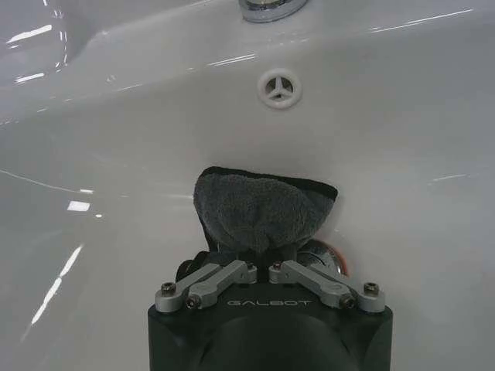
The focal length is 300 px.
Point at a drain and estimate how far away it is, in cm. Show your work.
Position in the image: (279, 86)
Edge pixels: (257, 88), (301, 88)
Span in the image = 301 - 257 = 44 px
True span ≈ 2.8 cm
Depth = focal length * true span / span in the image = 300 * 2.8 / 44 = 19.1 cm
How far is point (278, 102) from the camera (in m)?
0.203
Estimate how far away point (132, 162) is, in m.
0.243
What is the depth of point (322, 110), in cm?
20.3
